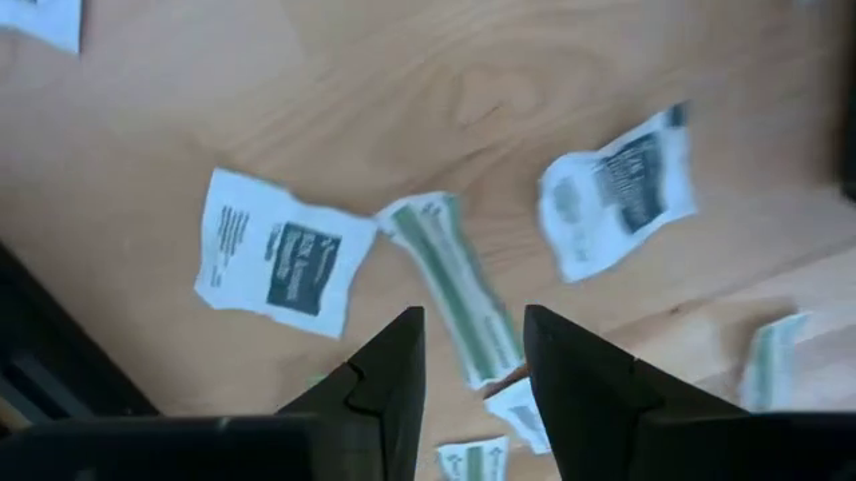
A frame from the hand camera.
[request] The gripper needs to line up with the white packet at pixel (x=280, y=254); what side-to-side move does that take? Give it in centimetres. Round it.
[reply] 6 left
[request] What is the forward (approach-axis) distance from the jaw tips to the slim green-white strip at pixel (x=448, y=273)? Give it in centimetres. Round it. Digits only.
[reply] 5
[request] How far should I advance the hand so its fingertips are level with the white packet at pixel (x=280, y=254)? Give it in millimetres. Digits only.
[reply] 41
